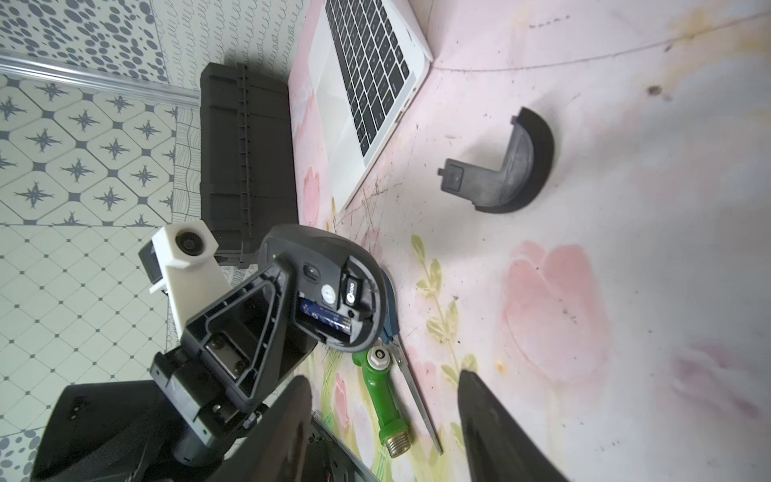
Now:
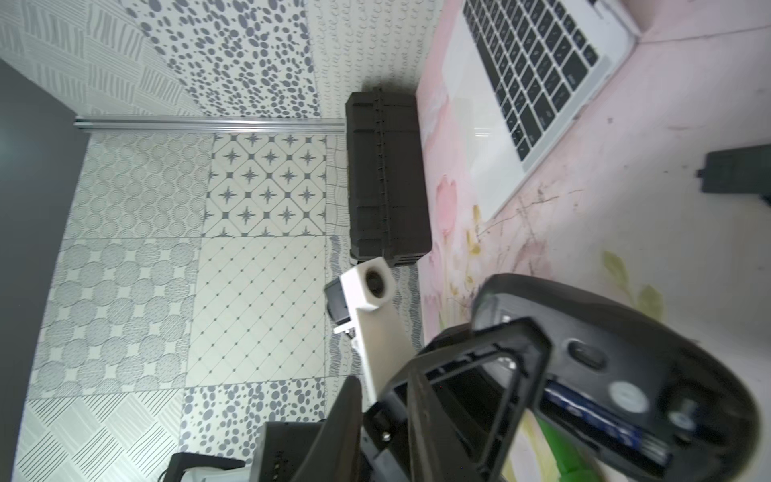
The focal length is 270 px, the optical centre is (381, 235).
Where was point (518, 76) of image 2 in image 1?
[362, 79]
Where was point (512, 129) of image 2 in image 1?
[357, 126]
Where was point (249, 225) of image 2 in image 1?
[41, 209]
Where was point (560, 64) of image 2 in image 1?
[388, 73]
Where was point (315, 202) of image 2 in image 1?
[157, 186]
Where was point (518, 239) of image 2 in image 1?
[362, 227]
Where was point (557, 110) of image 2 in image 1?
[385, 113]
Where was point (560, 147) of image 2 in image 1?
[389, 146]
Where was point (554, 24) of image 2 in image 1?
[385, 38]
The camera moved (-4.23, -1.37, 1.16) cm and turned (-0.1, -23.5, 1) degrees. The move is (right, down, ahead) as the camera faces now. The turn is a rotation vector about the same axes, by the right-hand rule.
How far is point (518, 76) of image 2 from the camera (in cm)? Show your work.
Same point in image 1: (362, 79)
Lens distortion: small, but non-square pixels can throw off triangulation
Depth by eye ~ 27.9 cm
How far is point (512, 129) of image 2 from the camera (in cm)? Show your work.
Same point in image 1: (357, 126)
Lens distortion: small
Without the rotation = (357, 126) rotated by (0.1, 23.5, -1) degrees = (469, 120)
Disparity in x = 469 - 512 = -43 px
Pixels from centre = 469 - 381 = 88 px
Depth = (focal length * move right - pixels from centre * move ahead) / disparity = (270 * (-4.23) - 88 * 1.16) / (-43) = (-1142.1 - 102.08) / (-43) = -1244.18 / (-43) = 28.9 cm
